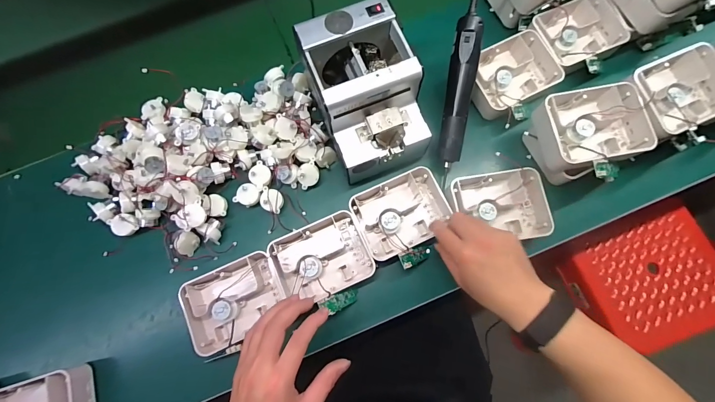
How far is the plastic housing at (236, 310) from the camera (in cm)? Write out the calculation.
Endpoints: (186, 323), (280, 282)
True size ≈ 14.2 cm
Size in pixels = √((280 − 186)² + (323 − 282)²) = 103 px
Focal length ≈ 330 px
Depth = focal length × true size ÷ size in pixels = 330 × 14.2 ÷ 103 = 45.5 cm
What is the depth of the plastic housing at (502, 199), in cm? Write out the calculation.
Endpoints: (453, 203), (548, 204)
True size ≈ 13.8 cm
Size in pixels = √((548 − 453)² + (204 − 203)²) = 95 px
Depth = focal length × true size ÷ size in pixels = 330 × 13.8 ÷ 95 = 47.9 cm
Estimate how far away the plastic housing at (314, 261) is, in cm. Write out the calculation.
Endpoints: (280, 279), (365, 241)
True size ≈ 13.1 cm
Size in pixels = √((365 − 280)² + (279 − 241)²) = 93 px
Depth = focal length × true size ÷ size in pixels = 330 × 13.1 ÷ 93 = 46.5 cm
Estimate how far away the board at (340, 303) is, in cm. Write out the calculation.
Endpoints: (319, 307), (356, 289)
True size ≈ 5.6 cm
Size in pixels = √((356 − 319)² + (307 − 289)²) = 41 px
Depth = focal length × true size ÷ size in pixels = 330 × 5.6 ÷ 41 = 45.1 cm
